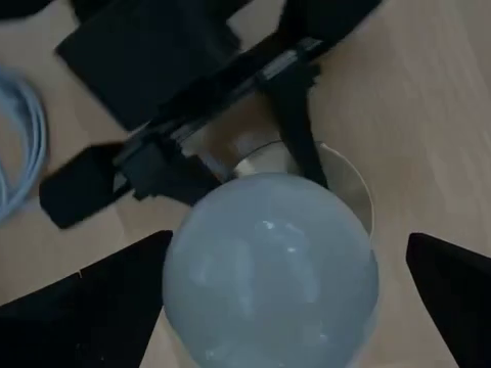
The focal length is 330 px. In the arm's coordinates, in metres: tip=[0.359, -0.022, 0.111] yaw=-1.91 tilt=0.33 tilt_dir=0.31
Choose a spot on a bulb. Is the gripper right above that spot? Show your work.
Bulb: pixel (269, 271)
Spot straight below the gripper: (289, 242)
Error right in the image ≈ -0.002 m
Error up in the image ≈ -0.001 m
Image right, in the arm's axes = (cos(yaw), sin(yaw)) = (cos(-1.91), sin(-1.91)) = (-0.333, -0.943)
Image up, in the arm's axes = (-sin(yaw), cos(yaw)) = (0.943, -0.333)
Move = error right × image right + error up × image up = -0.002 × (-0.333, -0.943) + (-0.001) × (0.943, -0.333) = (0.000, 0.002) m
Target = tip + move = (0.359, -0.022) + (0.000, 0.002) = (0.359, -0.020) m
Distance to move = √(0.000² + 0.002²) = 0.002 m
Lined up (within 0.02 m)? 0.002 < 0.02, so yes
